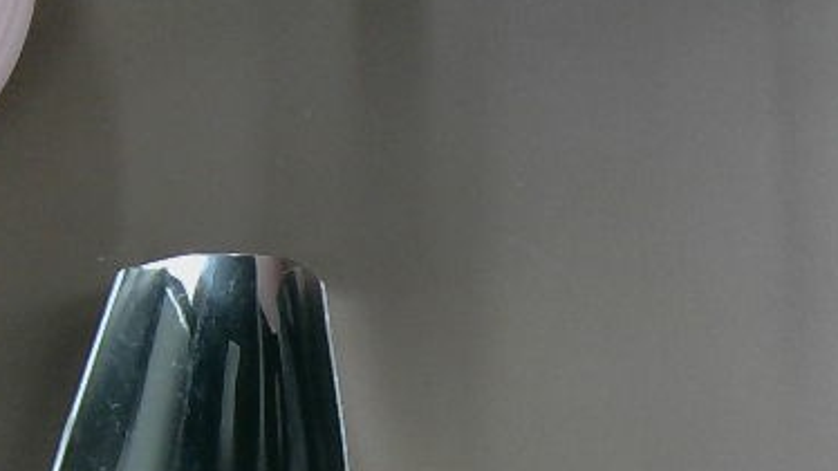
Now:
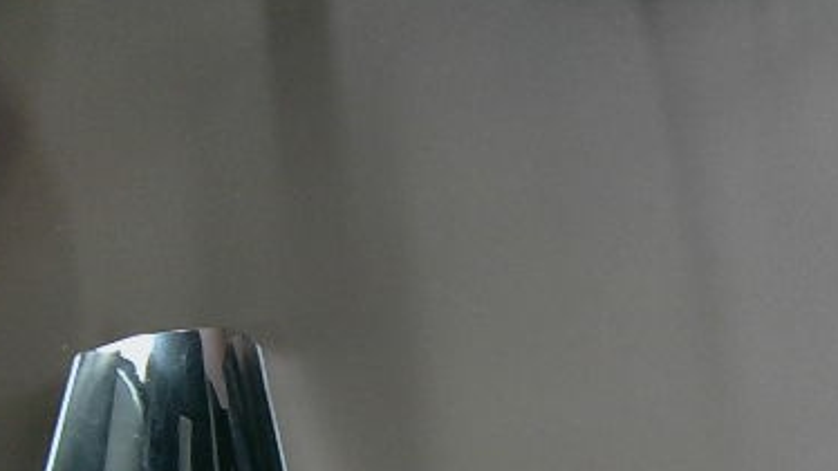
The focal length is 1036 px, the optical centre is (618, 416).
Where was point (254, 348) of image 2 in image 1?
[315, 281]
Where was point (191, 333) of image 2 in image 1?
[245, 258]
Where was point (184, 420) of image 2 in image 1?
[231, 351]
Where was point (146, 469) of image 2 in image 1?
[184, 401]
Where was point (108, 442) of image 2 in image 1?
[147, 368]
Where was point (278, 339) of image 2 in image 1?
[337, 276]
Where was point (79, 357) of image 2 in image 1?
[123, 272]
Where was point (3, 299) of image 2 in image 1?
[38, 198]
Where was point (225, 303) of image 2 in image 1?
[283, 231]
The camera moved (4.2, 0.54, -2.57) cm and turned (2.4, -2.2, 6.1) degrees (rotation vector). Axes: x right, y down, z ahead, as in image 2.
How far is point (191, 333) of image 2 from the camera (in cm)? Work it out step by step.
In image 1: (245, 258)
Lens distortion: small
Corrected for the turn = (245, 258) rotated by (-2.4, 2.2, -6.1) degrees = (279, 341)
Shift in x = 279 - 191 = 88 px
Pixels from centre = 279 - 618 = -339 px
Depth = (focal length × move right - pixels from centre × move ahead) / shift = (1036 × 4.2 - (-339) × (-2.57)) / 88 = (4351.2 - 871.23) / 88 = 3479.97 / 88 = 39.5 cm
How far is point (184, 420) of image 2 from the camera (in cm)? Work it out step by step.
In image 1: (231, 351)
Lens distortion: small
Corrected for the turn = (231, 351) rotated by (-2.4, 2.2, -6.1) degrees = (274, 434)
Shift in x = 274 - 184 = 90 px
Pixels from centre = 274 - 618 = -344 px
Depth = (focal length × move right - pixels from centre × move ahead) / shift = (1036 × 4.2 - (-344) × (-2.57)) / 90 = (4351.2 - 884.08) / 90 = 3467.12 / 90 = 38.5 cm
